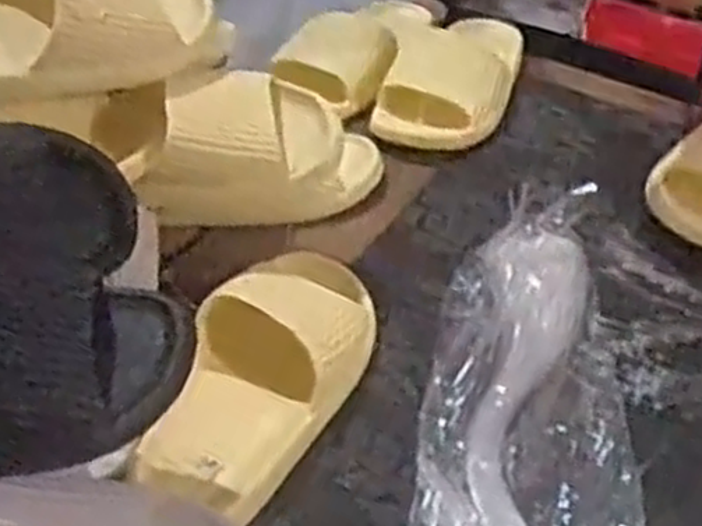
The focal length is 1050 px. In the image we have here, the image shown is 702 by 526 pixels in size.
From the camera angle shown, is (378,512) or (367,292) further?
(367,292)

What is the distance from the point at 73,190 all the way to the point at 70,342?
9.8 cm

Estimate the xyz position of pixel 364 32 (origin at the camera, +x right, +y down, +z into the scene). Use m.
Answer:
(0.013, -0.213, 0.973)

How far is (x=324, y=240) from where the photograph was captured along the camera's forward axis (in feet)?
2.717

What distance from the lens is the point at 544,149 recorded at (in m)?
0.927

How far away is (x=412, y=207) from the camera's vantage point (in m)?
0.866

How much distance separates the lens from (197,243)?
0.826m

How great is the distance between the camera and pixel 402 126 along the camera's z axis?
0.913m

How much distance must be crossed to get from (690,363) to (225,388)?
12.73 inches

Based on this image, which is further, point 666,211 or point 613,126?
point 613,126

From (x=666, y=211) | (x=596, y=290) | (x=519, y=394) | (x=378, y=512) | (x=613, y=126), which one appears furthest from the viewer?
(x=613, y=126)

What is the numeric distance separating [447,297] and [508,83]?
27.9 cm

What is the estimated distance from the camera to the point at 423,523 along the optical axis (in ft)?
2.010

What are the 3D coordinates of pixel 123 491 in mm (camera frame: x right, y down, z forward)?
(-120, 121, 550)

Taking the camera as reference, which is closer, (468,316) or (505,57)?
(468,316)

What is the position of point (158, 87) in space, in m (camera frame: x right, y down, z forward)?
(-0.127, -0.116, 0.684)

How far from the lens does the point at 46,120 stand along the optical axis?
0.652 meters

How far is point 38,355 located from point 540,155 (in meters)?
0.481

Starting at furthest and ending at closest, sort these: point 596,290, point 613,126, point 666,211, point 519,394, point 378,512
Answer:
point 613,126 > point 666,211 > point 596,290 > point 519,394 > point 378,512

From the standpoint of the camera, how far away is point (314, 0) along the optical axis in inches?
46.02

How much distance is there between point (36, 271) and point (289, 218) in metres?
0.236

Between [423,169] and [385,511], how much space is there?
0.365 metres

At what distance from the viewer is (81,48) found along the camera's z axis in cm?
65.6
